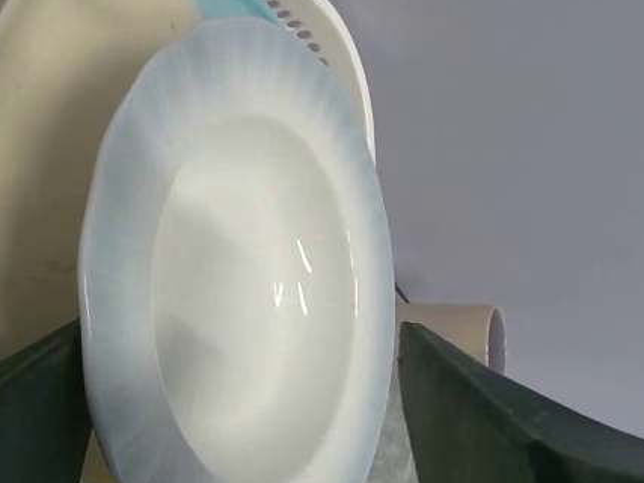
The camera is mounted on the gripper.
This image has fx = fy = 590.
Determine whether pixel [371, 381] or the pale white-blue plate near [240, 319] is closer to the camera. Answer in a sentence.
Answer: The pale white-blue plate near [240, 319] is closer.
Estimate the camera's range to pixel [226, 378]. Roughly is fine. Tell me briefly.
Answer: Close to 0.21 m.
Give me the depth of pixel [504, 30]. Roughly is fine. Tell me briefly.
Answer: Estimated at 0.34 m.
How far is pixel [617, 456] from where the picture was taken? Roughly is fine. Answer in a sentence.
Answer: It's about 0.07 m away.
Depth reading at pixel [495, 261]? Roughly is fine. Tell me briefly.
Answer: 0.57 m or so.
